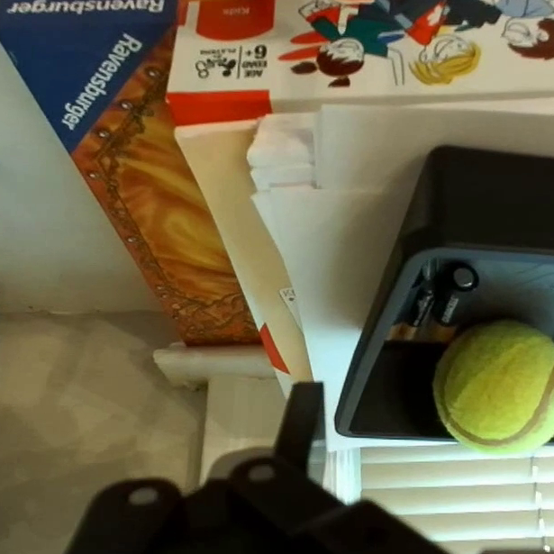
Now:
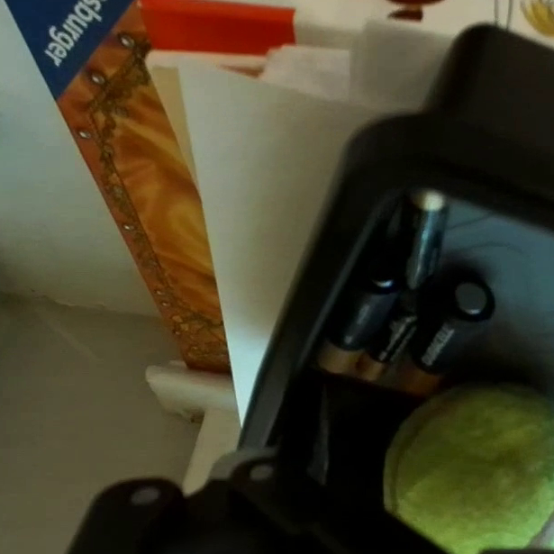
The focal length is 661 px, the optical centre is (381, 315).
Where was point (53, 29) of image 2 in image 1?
[68, 104]
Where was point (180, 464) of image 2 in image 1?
[195, 430]
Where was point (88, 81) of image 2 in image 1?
[96, 137]
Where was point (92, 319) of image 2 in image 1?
[88, 321]
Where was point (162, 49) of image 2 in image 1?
[183, 124]
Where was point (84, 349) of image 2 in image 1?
[88, 348]
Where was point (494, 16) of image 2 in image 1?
[394, 77]
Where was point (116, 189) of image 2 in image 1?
[120, 212]
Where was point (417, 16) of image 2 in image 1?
[346, 83]
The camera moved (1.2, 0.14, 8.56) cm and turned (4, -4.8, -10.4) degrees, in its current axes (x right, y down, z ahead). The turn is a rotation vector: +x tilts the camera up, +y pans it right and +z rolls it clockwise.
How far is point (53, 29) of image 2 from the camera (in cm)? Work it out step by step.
In image 1: (68, 104)
Lens distortion: small
With the camera's turn undone = (68, 104) rotated by (-4, 4.8, 10.4) degrees = (175, 115)
Shift in x = 175 - 53 = 122 px
Pixels from centre = 175 - 381 = -206 px
Depth = (focal length * move right - pixels from centre * move ahead) / shift = (661 * 1.2 - (-206) * 8.56) / 122 = (793.2 - (-1763.36)) / 122 = 2556.56 / 122 = 21.0 cm
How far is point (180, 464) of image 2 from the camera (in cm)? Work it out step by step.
In image 1: (195, 430)
Lens distortion: small
With the camera's turn undone = (195, 430) rotated by (-4, 4.8, 10.4) degrees = (230, 445)
Shift in x = 230 - 180 = 50 px
Pixels from centre = 230 - 381 = -151 px
Depth = (focal length * move right - pixels from centre * move ahead) / shift = (661 * 1.2 - (-151) * 8.56) / 50 = (793.2 - (-1292.56)) / 50 = 2085.76 / 50 = 41.7 cm
